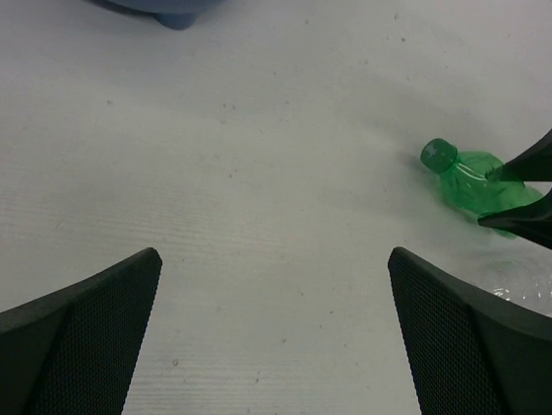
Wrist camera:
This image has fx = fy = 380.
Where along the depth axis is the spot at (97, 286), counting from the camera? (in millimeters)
103 mm.
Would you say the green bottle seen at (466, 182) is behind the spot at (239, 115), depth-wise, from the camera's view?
Yes.
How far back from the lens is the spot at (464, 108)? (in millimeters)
456 mm.
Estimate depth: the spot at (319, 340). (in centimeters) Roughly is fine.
32 cm.
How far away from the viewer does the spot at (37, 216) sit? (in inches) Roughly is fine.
10 in.
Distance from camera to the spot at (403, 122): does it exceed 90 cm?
No.
